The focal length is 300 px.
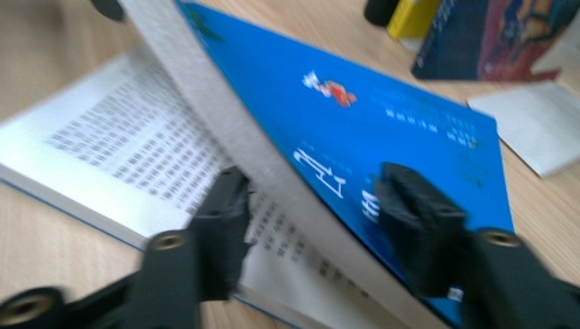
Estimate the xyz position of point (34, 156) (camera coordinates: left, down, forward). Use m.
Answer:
(0.123, -0.004, 0.142)

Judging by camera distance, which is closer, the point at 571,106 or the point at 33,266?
the point at 33,266

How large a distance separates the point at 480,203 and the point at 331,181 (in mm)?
84

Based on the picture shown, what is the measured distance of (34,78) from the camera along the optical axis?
7.57 inches

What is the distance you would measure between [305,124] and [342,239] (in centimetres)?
7.4

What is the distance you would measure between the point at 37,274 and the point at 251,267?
0.299 ft

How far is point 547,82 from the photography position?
0.982 feet

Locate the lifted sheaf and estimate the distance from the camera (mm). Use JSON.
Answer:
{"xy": [226, 130], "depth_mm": 91}

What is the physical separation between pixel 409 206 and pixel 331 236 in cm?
2.4

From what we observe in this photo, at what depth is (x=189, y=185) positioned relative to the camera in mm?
154

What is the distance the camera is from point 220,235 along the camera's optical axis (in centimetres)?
7.0

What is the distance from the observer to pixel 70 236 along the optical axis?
13.8cm

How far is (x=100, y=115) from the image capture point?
0.167 m

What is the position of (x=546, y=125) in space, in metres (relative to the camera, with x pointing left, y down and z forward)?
(-0.221, -0.034, 0.254)

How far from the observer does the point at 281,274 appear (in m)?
0.135

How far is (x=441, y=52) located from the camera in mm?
250

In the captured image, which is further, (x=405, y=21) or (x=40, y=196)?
(x=405, y=21)

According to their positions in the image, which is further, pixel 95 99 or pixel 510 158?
pixel 510 158
